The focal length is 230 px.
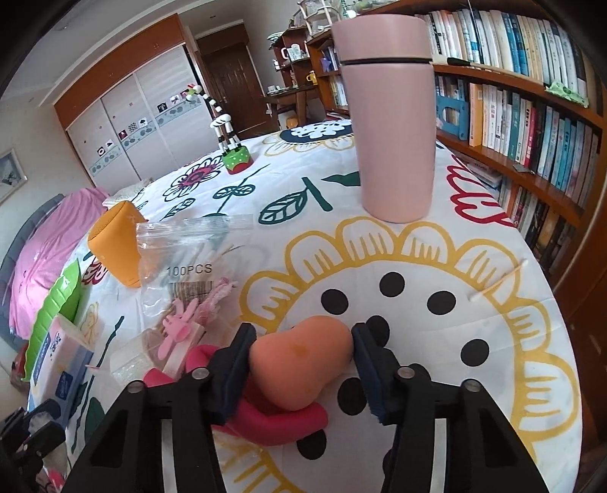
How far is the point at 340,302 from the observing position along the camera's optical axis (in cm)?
14.6

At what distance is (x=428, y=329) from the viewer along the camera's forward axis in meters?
0.118

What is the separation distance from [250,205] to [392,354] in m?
0.219

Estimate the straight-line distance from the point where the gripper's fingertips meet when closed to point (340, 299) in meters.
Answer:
0.032

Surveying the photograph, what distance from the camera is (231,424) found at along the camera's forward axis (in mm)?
77

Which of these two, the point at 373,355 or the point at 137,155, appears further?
the point at 137,155

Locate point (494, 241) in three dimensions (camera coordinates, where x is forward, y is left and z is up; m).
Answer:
(0.140, -0.151, 0.020)

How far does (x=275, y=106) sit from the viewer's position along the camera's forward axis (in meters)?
2.190

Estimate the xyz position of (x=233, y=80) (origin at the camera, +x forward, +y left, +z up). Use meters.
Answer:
(3.667, 1.534, 4.014)

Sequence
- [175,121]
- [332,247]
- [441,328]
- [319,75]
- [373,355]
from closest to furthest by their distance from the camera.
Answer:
[373,355] < [441,328] < [332,247] < [319,75] < [175,121]

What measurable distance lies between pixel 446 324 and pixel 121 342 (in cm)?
27.5

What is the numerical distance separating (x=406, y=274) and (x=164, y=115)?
12.319 ft

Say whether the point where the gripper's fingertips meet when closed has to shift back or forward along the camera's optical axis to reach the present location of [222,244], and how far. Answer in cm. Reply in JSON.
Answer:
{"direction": "forward", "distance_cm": 2.7}

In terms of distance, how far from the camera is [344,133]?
0.342 m

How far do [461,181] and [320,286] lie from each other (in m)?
0.192

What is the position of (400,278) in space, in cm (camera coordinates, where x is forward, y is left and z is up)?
(14.5, -6.3, -0.7)

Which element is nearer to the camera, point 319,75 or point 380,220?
point 380,220

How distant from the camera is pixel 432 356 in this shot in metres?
0.107

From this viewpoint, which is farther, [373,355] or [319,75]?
[319,75]

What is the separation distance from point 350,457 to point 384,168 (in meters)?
0.180

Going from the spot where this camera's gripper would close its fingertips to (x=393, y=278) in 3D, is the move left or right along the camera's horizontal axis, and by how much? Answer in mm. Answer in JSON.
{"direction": "right", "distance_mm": 57}

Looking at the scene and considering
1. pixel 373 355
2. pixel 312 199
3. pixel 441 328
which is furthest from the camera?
pixel 312 199

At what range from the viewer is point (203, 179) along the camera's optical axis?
36.9 cm

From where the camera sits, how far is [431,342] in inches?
4.43

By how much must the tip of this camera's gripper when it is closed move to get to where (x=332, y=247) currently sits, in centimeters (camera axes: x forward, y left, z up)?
(4.9, -2.0, 5.1)

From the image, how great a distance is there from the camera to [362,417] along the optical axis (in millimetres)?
98

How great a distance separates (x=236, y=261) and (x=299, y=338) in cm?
11.9
